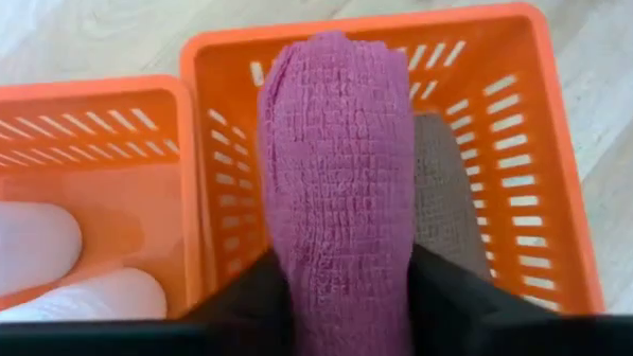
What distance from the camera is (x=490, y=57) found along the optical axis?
0.12m

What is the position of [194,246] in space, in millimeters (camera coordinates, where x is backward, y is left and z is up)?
(-89, 32, -18)

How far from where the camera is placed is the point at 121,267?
14.4 centimetres

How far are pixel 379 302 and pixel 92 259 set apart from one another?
129 millimetres

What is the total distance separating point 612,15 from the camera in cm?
17.5

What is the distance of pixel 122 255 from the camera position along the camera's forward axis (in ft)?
0.47

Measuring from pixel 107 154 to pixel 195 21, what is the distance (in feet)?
0.24

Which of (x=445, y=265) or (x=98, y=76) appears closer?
(x=445, y=265)

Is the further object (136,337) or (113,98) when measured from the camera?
(113,98)

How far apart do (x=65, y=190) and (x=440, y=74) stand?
162 millimetres

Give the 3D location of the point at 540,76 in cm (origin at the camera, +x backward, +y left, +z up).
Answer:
(-10.3, -6.7, 3.0)

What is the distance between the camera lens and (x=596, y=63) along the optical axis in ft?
0.56

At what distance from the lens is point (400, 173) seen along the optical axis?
0.08m

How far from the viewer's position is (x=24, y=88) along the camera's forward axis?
0.299ft

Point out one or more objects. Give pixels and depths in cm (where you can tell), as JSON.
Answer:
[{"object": "grey roll", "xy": [445, 191]}, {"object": "pink bandage roll", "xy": [334, 171], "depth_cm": 7.6}]

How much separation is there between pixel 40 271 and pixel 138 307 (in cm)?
3.8

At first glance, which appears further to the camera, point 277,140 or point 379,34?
point 379,34

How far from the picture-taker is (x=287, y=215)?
78 mm
